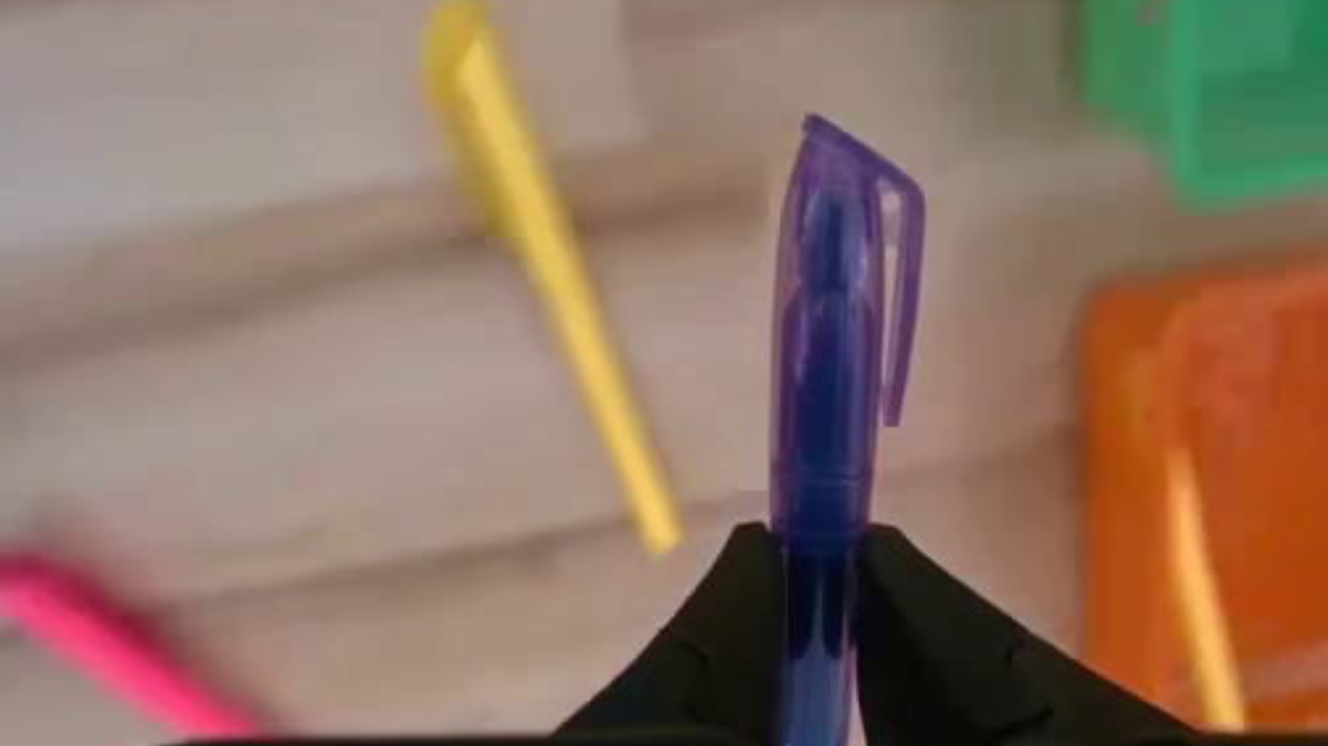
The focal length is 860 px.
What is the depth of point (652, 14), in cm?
19.1
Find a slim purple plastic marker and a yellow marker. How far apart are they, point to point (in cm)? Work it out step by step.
Slim purple plastic marker: pixel (833, 401), depth ≈ 10.1 cm
Yellow marker: pixel (494, 148), depth ≈ 18.9 cm
Offset in the image plane ≈ 8.9 cm
Depth offset = 18.9 - 10.1 = 8.8 cm
Straight-line distance = √(offset in the image plane² + depth offset²) = √(8.9² + 8.8²) = 12.5 cm
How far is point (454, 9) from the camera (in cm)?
18.6
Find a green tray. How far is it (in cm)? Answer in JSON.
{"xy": [1308, 64], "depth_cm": 20.6}
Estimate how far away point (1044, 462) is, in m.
0.241
